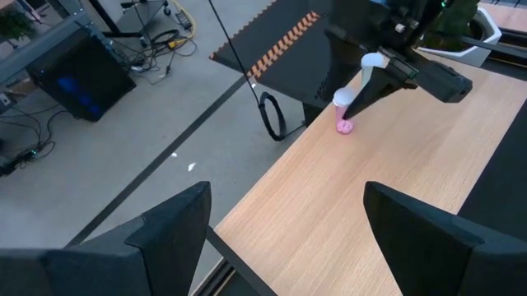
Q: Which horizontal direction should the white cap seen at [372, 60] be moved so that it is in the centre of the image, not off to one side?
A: left
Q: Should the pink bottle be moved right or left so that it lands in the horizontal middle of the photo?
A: left
